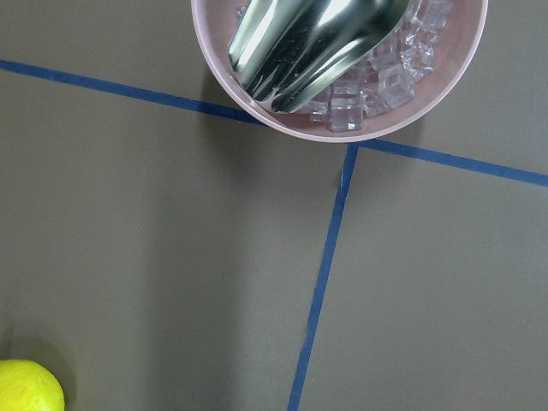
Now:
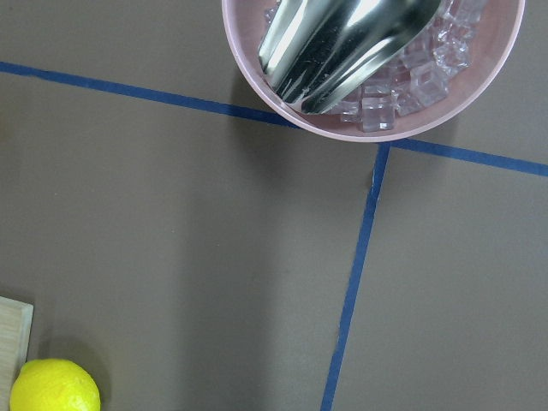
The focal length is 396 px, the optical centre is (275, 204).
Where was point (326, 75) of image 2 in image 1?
[296, 75]
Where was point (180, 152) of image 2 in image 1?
[149, 149]
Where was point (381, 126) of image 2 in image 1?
[349, 126]
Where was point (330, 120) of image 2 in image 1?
[300, 119]
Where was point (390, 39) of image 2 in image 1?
[358, 41]
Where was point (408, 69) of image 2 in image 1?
[376, 71]
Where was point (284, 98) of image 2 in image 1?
[254, 96]
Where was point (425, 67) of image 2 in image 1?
[393, 69]
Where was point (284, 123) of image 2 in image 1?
[254, 122]
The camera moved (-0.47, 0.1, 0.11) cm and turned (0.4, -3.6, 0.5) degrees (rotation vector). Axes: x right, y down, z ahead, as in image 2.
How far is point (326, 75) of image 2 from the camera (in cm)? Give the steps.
Same point in image 1: (296, 75)
Lens distortion: small
With the camera's turn undone = (296, 75) rotated by (-0.4, 3.6, -0.5) degrees = (320, 77)
Parallax in x = 320 - 326 = -6 px, too small to triangulate
Estimated depth ≈ 29.8 cm
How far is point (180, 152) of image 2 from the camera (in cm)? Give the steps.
Same point in image 1: (149, 149)
Lens distortion: small
With the camera's turn undone = (149, 149) rotated by (-0.4, 3.6, -0.5) degrees = (176, 154)
Parallax in x = 176 - 180 = -4 px, too small to triangulate
Estimated depth ≈ 38.0 cm
